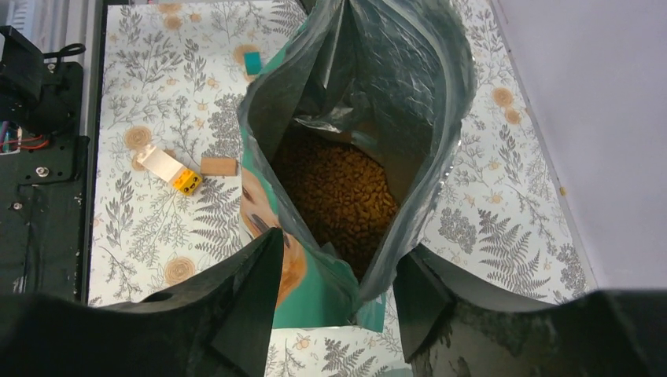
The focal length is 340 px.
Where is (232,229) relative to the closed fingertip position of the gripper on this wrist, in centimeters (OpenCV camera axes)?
(-14.7, 3.5, 33.3)

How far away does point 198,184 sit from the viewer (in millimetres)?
481

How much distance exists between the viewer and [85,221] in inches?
18.31

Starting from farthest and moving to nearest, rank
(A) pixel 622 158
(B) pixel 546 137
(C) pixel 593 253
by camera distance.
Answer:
(B) pixel 546 137, (C) pixel 593 253, (A) pixel 622 158

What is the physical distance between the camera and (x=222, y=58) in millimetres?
568

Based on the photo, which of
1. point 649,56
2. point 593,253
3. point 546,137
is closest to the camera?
point 649,56

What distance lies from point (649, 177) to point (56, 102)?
0.799m

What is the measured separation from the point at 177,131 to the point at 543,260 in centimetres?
59.5

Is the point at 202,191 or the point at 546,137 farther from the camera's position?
the point at 546,137

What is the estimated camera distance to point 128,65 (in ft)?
1.789

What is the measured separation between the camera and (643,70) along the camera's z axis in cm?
42.1

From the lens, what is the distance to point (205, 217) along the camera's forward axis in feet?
1.585

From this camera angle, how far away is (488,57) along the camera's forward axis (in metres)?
0.626

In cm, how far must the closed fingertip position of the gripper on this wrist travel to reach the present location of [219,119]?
44.5

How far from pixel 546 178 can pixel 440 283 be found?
0.576 m

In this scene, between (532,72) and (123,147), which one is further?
(532,72)

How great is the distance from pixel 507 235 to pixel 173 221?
49.6cm

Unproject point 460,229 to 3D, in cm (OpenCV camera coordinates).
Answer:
(18.9, 5.7, 51.7)

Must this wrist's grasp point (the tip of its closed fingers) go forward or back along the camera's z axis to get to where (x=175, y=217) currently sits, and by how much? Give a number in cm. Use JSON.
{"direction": "forward", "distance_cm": 32.9}

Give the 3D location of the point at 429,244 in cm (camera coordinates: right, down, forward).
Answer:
(13.7, 7.8, 50.5)

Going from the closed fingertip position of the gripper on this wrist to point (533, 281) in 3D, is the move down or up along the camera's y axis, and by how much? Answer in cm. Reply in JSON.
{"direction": "down", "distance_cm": 11.5}

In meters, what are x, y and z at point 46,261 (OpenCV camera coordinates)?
(-0.382, 0.092, 0.442)

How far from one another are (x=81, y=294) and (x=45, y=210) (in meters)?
0.131

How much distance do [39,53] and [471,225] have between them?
0.632 m

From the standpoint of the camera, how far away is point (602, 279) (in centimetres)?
51.2

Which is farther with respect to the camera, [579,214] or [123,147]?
[579,214]

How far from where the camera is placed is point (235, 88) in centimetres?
55.3
